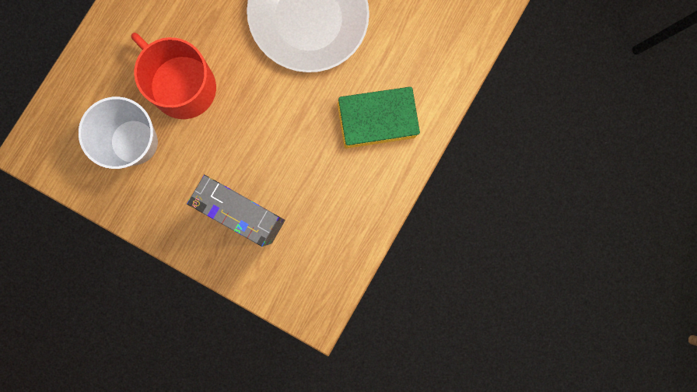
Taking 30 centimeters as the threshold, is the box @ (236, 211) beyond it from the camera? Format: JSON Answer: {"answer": true}
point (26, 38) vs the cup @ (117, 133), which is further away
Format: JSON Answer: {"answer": "point (26, 38)"}
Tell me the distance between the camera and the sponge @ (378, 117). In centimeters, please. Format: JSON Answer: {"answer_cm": 78.5}
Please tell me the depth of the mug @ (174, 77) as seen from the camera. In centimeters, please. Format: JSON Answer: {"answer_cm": 80.0}
